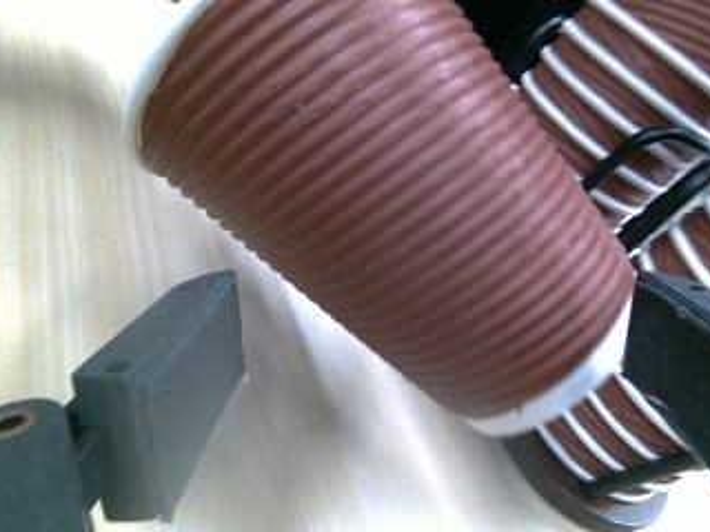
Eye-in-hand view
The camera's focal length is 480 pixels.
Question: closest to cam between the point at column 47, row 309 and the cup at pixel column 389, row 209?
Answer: the cup at pixel column 389, row 209

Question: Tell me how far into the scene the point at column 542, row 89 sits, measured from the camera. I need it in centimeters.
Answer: 20.8cm

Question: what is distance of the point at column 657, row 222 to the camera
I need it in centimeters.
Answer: 17.3cm

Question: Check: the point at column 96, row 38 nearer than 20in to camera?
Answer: yes

